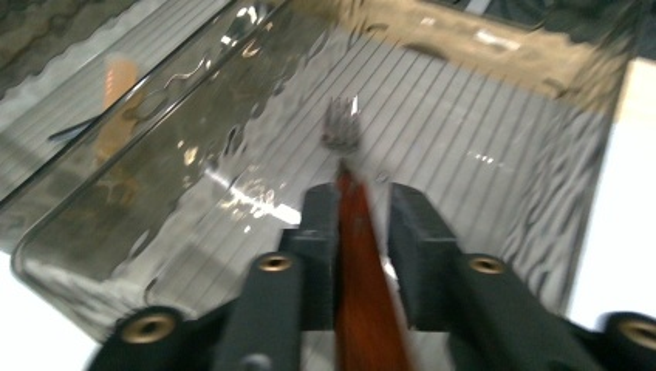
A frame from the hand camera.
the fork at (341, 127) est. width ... 2.3cm.
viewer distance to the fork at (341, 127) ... 22.0cm.
